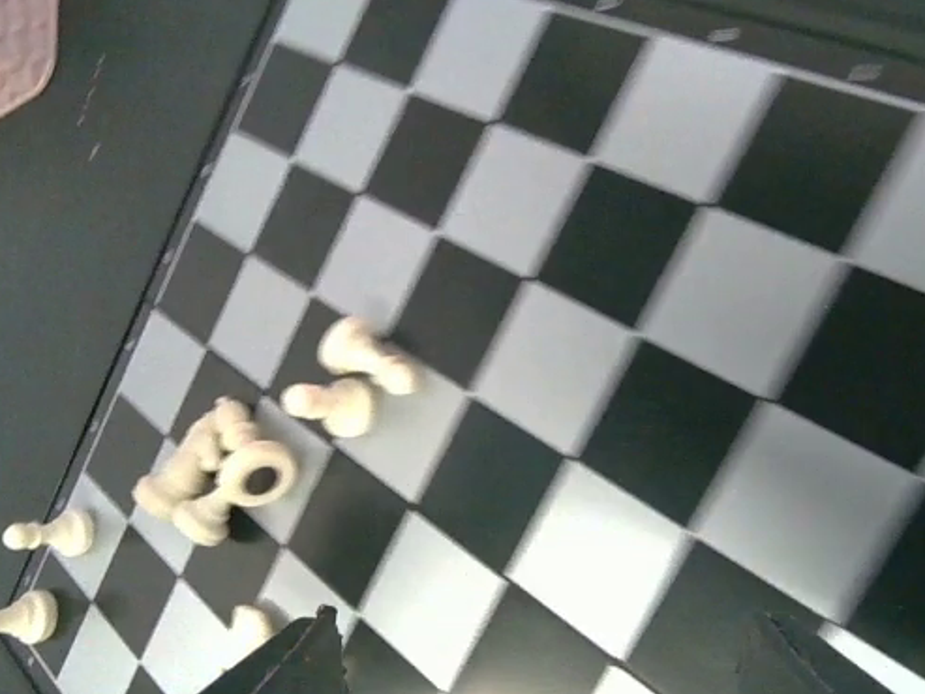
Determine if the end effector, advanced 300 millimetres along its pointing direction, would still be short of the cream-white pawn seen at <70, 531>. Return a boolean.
False
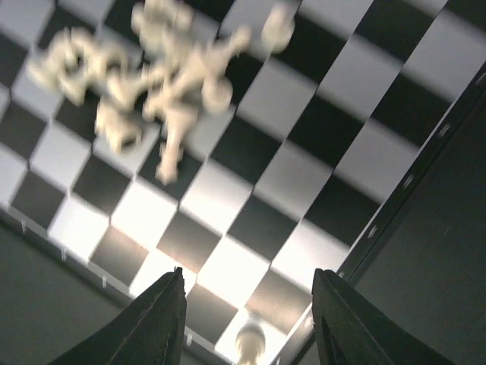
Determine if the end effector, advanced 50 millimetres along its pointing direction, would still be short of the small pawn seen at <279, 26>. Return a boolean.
True
